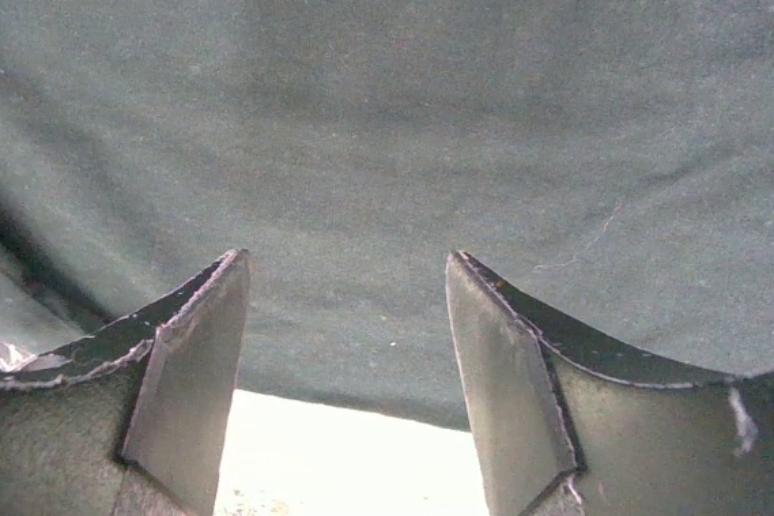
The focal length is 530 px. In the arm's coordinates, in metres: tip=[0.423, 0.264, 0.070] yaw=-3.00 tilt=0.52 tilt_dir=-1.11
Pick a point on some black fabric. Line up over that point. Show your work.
Black fabric: pixel (347, 67)
Where the gripper would land: (373, 193)
Error right in the image ≈ -0.010 m
Error up in the image ≈ 0.046 m
Image right, in the arm's axes = (cos(yaw), sin(yaw)) = (cos(-3.00), sin(-3.00)) = (-0.990, -0.141)
Image up, in the arm's axes = (-sin(yaw), cos(yaw)) = (0.141, -0.990)
Move = error right × image right + error up × image up = -0.010 × (-0.990, -0.141) + 0.046 × (0.141, -0.990) = (0.016, -0.044) m
Goal = tip + move = (0.423, 0.264) + (0.016, -0.044) = (0.439, 0.220) m
Length of the move = √(0.016² + (-0.044)²) = 0.047 m
Lined up already (within 0.02 m)? 0.047 ≥ 0.02, so no
